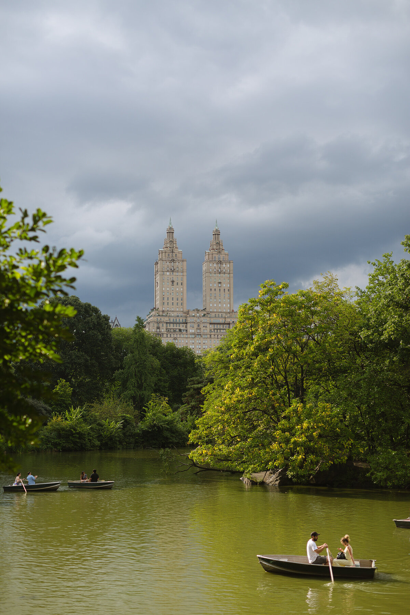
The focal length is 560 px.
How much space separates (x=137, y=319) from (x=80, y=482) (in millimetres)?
45004

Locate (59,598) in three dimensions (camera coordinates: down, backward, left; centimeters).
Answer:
(665, -1288, 332)

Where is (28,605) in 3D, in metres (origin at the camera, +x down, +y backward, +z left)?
(6.55, -12.36, 3.87)

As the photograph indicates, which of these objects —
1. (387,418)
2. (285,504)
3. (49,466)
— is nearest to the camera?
(285,504)

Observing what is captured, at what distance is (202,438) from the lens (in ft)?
110

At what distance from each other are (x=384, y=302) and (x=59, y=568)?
787 inches

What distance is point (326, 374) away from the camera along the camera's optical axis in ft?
109

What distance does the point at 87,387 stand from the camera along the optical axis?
70.1m

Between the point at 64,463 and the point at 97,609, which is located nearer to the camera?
the point at 97,609

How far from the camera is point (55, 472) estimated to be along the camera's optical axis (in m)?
38.8

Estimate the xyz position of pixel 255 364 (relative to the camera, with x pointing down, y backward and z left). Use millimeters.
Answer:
(3156, -31219, -2814)

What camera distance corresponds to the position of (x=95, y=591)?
43.8 feet

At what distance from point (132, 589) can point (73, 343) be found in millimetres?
55457

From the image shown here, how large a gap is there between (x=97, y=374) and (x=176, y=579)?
201 feet

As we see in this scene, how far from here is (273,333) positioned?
31.8 meters

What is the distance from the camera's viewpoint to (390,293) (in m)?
28.2

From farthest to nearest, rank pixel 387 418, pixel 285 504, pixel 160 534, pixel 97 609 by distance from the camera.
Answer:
1. pixel 387 418
2. pixel 285 504
3. pixel 160 534
4. pixel 97 609

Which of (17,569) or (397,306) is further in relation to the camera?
(397,306)

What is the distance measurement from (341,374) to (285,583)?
18570 millimetres

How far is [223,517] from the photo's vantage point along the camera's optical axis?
74.6ft

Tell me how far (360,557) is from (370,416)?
14.8 meters

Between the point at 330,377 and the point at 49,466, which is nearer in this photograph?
the point at 330,377

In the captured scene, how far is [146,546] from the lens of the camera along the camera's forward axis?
1789 centimetres
